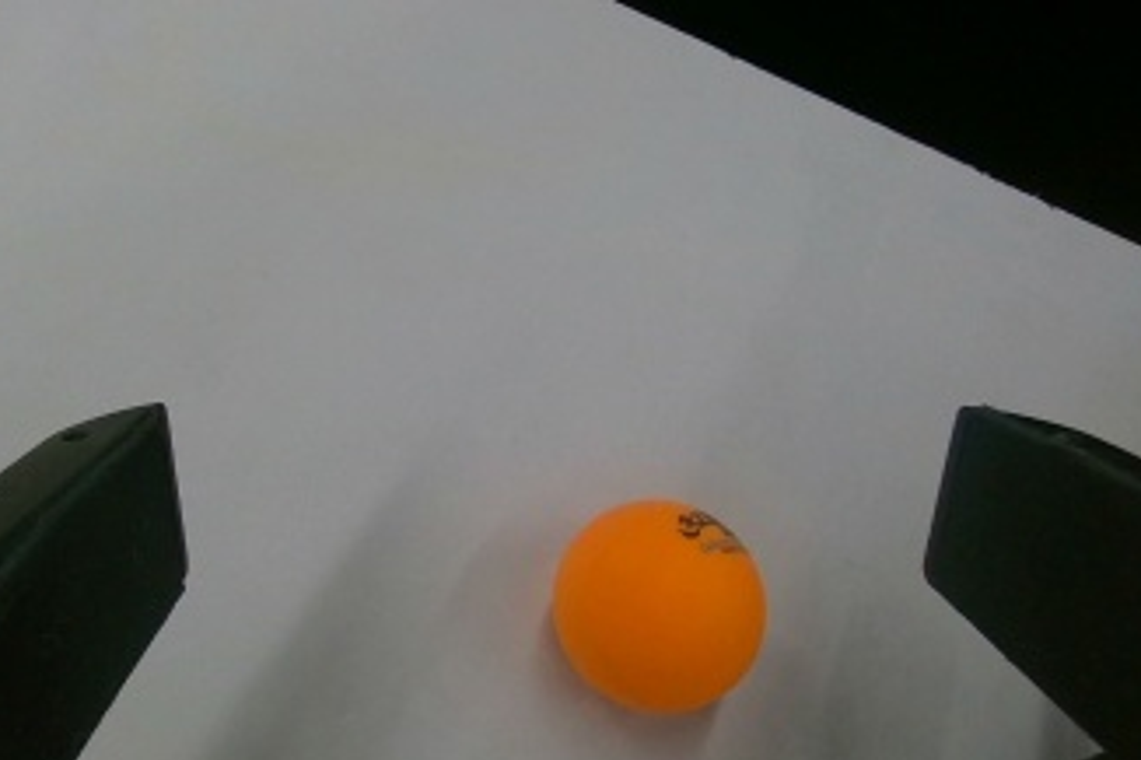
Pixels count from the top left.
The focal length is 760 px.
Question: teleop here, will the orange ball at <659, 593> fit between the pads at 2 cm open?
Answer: No.

